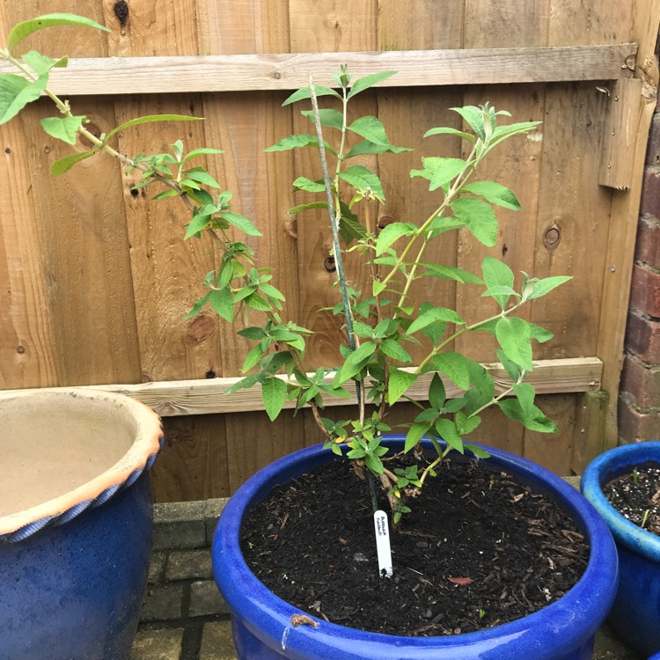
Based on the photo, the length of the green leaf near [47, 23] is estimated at 0.11 metres.
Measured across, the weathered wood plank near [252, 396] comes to 0.06 metres.
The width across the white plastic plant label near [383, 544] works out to 0.02 metres.
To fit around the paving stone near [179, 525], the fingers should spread 0.10 metres.
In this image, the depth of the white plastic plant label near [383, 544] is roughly 1.44 metres.
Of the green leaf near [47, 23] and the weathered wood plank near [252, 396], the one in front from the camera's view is the green leaf.
